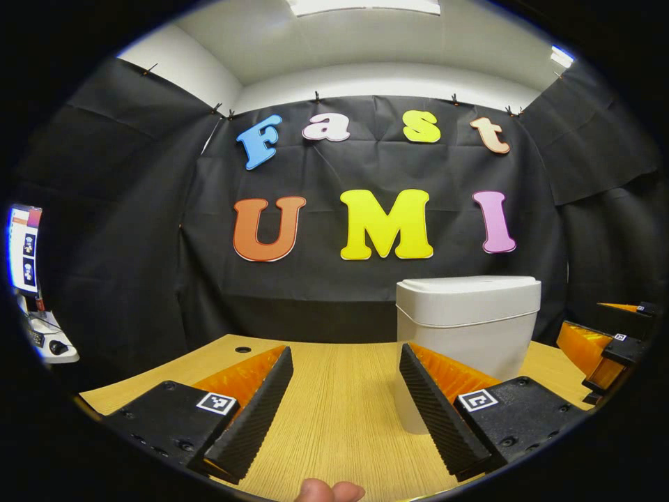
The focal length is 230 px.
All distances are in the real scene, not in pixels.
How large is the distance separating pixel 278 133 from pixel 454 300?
3.421ft

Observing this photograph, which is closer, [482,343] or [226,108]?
[482,343]

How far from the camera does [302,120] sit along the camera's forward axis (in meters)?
0.887

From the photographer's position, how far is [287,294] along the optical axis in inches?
29.46

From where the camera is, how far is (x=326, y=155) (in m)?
0.847

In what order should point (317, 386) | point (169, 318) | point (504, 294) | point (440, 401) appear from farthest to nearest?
1. point (169, 318)
2. point (317, 386)
3. point (504, 294)
4. point (440, 401)

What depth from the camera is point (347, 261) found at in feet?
2.526

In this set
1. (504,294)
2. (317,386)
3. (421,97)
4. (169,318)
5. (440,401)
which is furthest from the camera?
(421,97)

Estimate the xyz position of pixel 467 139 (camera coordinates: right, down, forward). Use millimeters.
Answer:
(614, -611, 790)

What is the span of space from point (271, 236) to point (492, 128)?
121.4cm

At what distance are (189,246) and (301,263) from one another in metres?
0.478

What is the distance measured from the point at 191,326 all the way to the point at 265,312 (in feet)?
1.171

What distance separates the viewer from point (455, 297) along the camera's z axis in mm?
197

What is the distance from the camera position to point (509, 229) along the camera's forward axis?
2.271 ft

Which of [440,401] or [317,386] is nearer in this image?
[440,401]

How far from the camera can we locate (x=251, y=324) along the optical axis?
744mm

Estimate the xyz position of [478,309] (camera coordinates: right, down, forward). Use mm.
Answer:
(151, 70, 193)

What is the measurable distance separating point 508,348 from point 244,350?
0.658m

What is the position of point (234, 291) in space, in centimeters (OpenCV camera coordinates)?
(-37.5, 16.6, 76.1)

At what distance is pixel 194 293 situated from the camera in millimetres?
754

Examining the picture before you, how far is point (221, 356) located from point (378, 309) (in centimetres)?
51.9

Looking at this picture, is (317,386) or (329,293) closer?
(317,386)

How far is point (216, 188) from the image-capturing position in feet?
2.734
